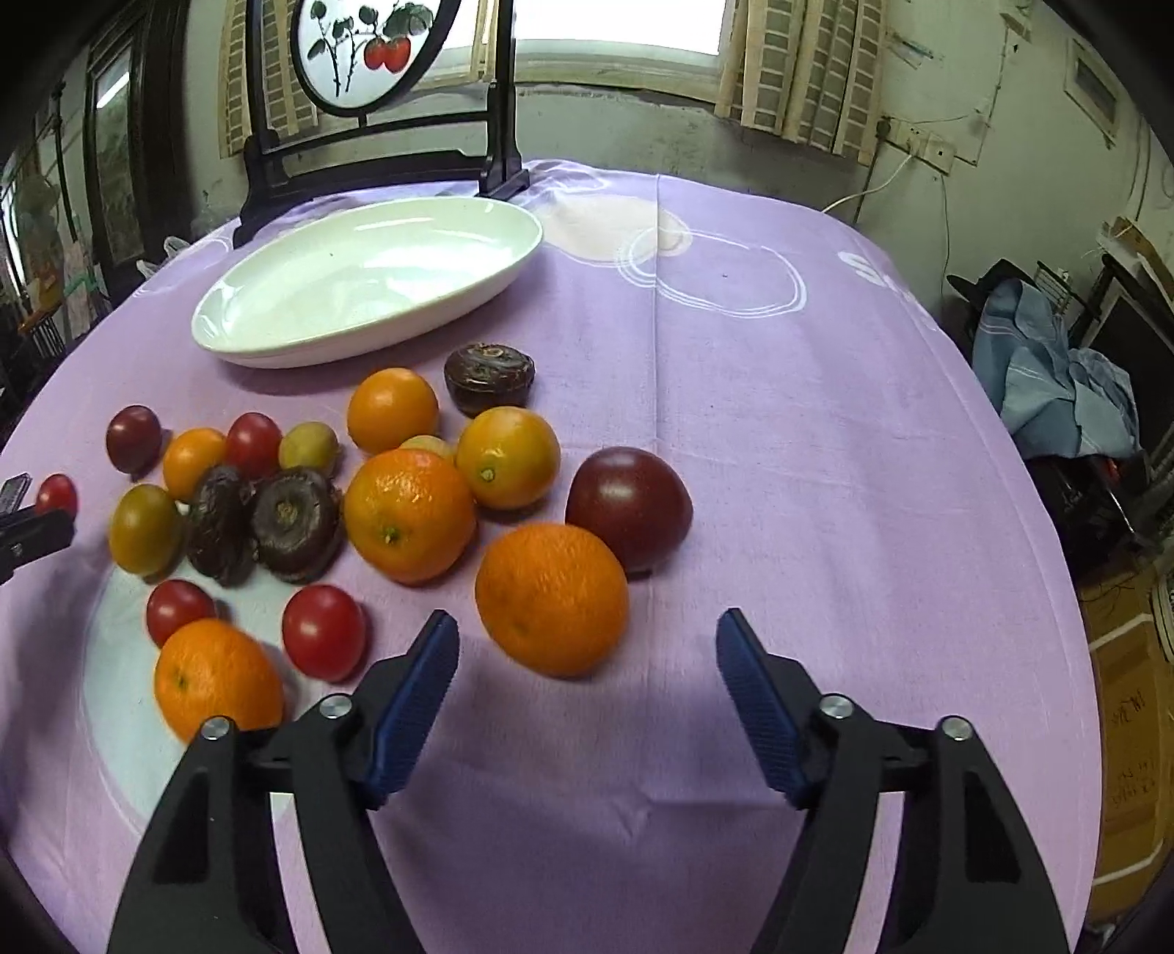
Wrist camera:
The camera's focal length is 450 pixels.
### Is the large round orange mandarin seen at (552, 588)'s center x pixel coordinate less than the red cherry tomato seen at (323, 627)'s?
No.

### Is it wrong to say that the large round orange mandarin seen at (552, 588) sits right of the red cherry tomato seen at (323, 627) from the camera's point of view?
No.

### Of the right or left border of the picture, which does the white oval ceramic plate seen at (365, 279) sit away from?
Right.

